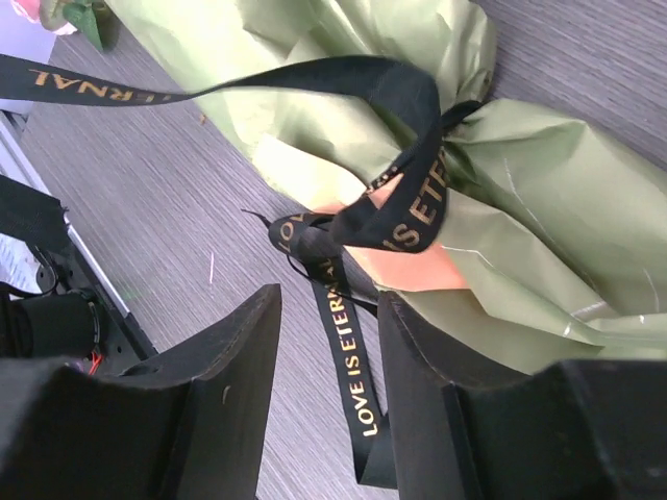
Q1. What is the depth value of the surface at (482, 128)?
A) 0.17m
B) 0.08m
C) 0.06m
D) 0.12m
A1. A)

Q2. How far from the camera would you say the surface at (130, 135) is?
A) 0.36m
B) 0.77m
A2. A)

Q3. Is the surface at (568, 307) or is the surface at (152, 325) the farther one from the camera?
A) the surface at (152, 325)
B) the surface at (568, 307)
A3. A)

Q4. Say which is more distant from the camera: the surface at (149, 129) or the surface at (184, 23).
A) the surface at (149, 129)
B) the surface at (184, 23)
A4. A)

Q5. Is it more than 0.08m from the camera to the surface at (419, 23)?
A) No
B) Yes
A5. B)

Q6. Compute the norm of the vector from the surface at (568, 307) to the surface at (149, 129).
A) 0.34m
B) 1.38m
C) 0.86m
D) 0.54m
A6. A)

